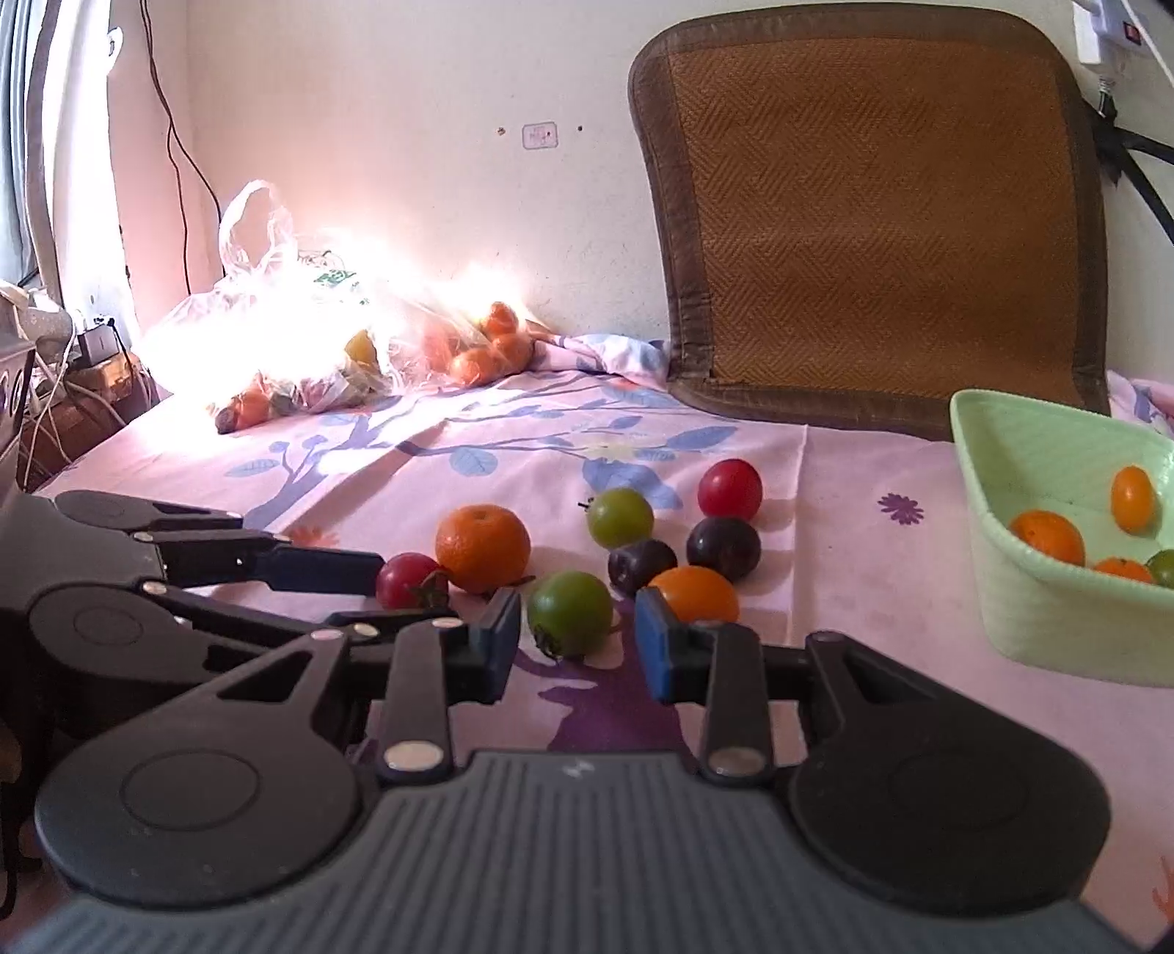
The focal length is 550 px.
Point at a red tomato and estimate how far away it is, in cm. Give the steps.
Position in the image: (731, 485)
Edges: (699, 485), (763, 492)
Apparent size = √((763 - 699)² + (492 - 485)²) = 64 px
Physical size ≈ 2.9 cm
Distance = focal length · physical size / apparent size = 550 · 2.9 / 64 = 24.9 cm
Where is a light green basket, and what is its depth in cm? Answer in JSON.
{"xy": [1029, 455], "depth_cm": 22.3}
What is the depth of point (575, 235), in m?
0.453
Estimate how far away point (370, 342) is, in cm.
41.7
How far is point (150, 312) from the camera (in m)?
0.583
